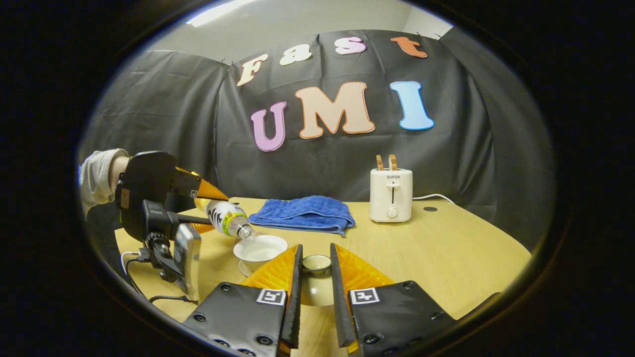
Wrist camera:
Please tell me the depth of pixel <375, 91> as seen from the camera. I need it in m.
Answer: Approximately 0.621 m
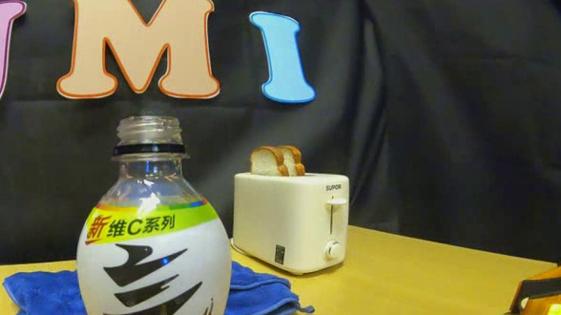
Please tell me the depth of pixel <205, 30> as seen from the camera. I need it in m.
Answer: Approximately 0.645 m
